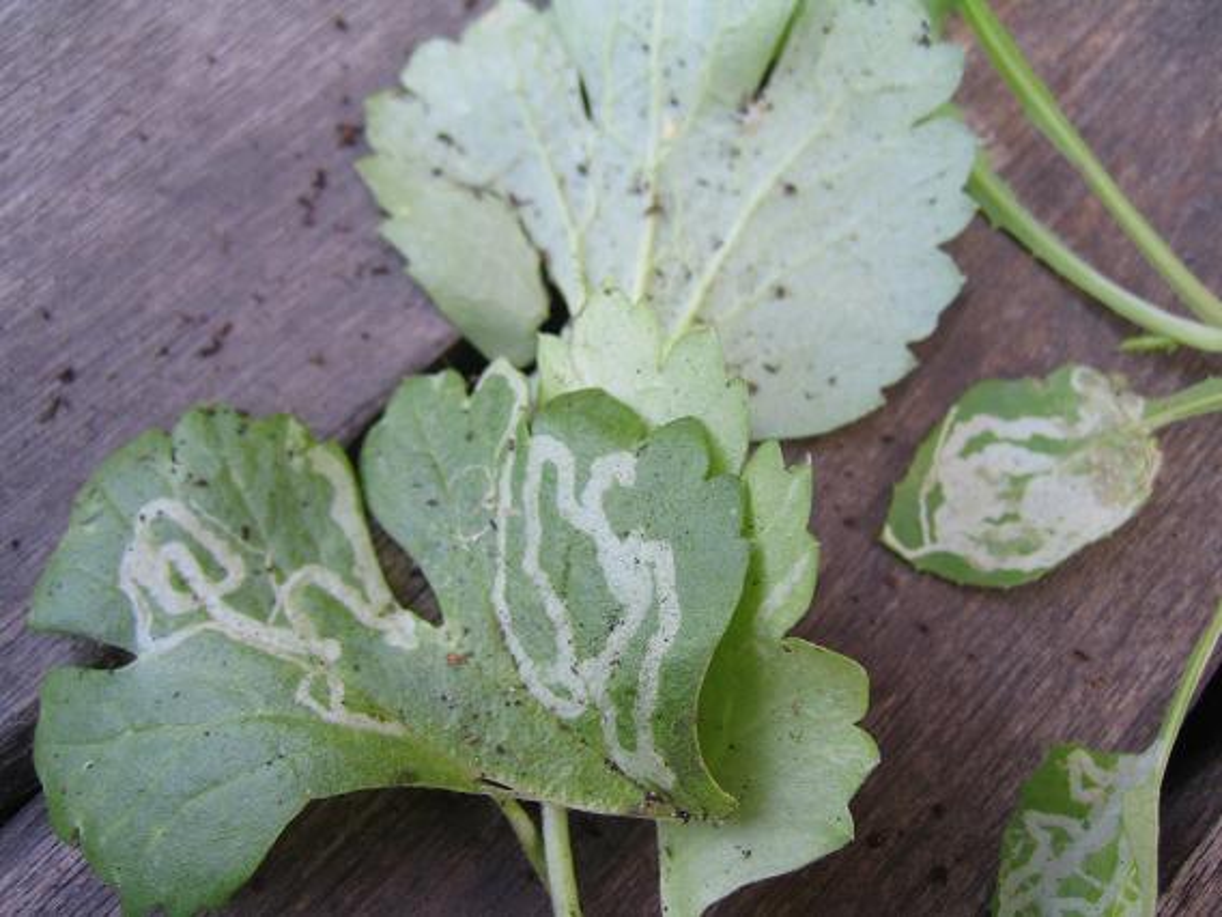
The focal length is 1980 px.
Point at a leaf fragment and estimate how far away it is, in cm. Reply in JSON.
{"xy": [1025, 478], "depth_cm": 17.9}
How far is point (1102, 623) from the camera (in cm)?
18.1
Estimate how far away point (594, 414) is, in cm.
16.0
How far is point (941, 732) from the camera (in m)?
0.178
